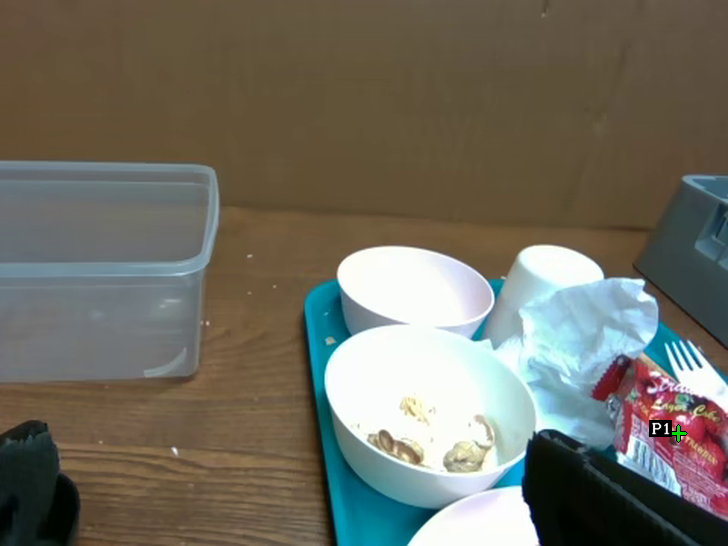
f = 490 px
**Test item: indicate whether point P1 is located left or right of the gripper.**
right

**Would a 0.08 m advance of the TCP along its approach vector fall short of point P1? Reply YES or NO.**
YES

